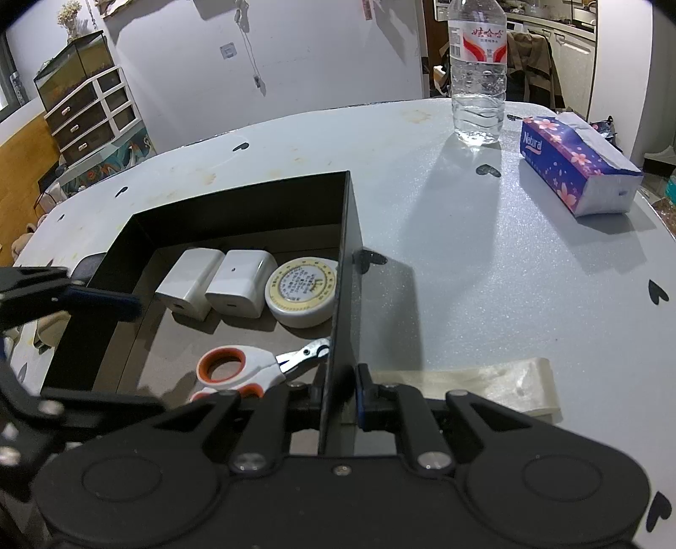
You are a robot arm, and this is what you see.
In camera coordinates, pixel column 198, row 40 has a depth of 76.3 centimetres.
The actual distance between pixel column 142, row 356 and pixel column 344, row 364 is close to 18.6 centimetres.
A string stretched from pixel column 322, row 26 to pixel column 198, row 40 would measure 45.2 centimetres.
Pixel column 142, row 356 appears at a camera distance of 21.2 centimetres.
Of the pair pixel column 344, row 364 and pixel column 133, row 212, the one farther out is pixel column 133, row 212.
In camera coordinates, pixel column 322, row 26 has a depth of 76.6 centimetres.
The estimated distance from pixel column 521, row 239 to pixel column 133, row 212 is 48.9 centimetres.
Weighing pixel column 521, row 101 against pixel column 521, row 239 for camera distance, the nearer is pixel column 521, row 239.
